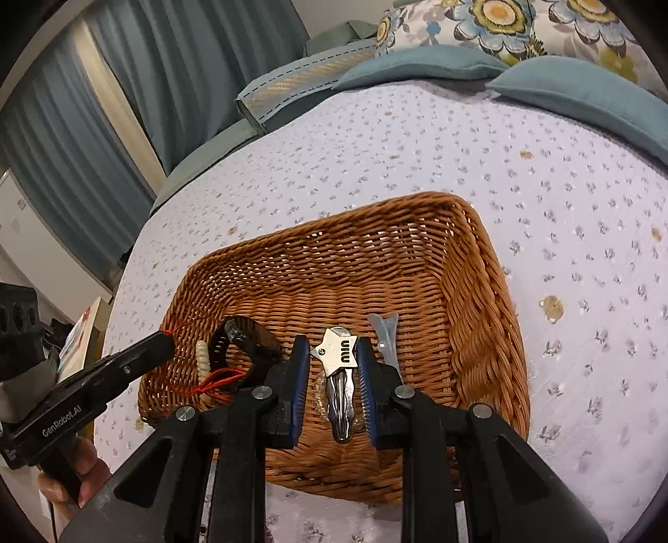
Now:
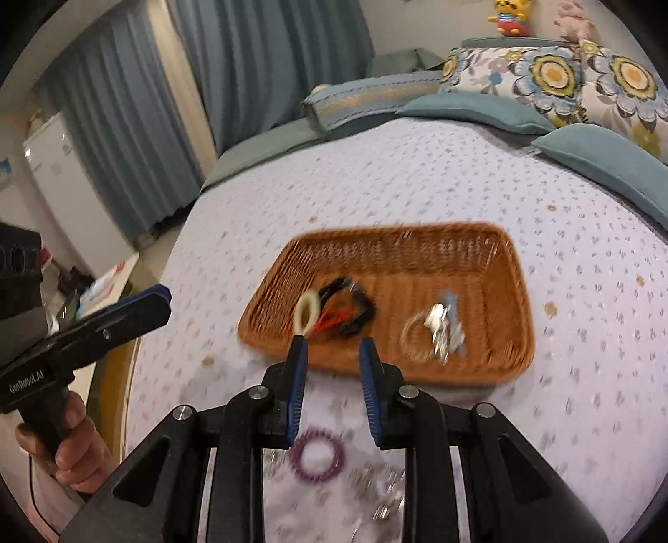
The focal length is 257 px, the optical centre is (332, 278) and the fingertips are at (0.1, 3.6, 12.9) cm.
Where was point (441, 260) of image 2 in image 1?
[373, 260]
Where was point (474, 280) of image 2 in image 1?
[425, 281]
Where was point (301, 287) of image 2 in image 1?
[204, 331]
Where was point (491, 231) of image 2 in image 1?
[440, 204]
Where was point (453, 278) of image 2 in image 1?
[393, 285]
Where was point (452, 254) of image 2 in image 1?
[387, 248]
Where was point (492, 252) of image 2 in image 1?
[447, 233]
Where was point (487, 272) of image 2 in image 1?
[444, 266]
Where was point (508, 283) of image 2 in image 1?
[476, 278]
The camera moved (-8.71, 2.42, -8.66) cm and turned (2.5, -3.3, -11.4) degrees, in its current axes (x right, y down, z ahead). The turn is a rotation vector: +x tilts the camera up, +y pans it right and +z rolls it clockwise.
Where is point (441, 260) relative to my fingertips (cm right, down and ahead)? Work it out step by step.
Match in image 1: (373, 260)
Lens distortion: too large to triangulate
Depth by eye ≈ 29.7 cm
Right of the camera ≈ 13.4 cm
Down from the camera ≈ -2.2 cm
Offset = (right, down, depth) − fingertips = (13.4, -2.2, 29.7) − (0.1, 3.6, 12.9) = (13.3, -5.8, 16.8) cm
Is that point where the fingertips would close? no
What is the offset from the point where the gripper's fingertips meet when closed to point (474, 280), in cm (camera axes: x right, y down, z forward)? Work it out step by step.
Match in image 1: (425, 281)
Lens distortion: too large to triangulate
Depth by eye ≈ 27.7 cm
Right of the camera ≈ 17.1 cm
Down from the camera ≈ 0.2 cm
Offset = (right, down, depth) − fingertips = (17.1, 0.2, 27.7) − (0.1, 3.6, 12.9) = (17.0, -3.4, 14.8) cm
Is that point where the fingertips would close? no
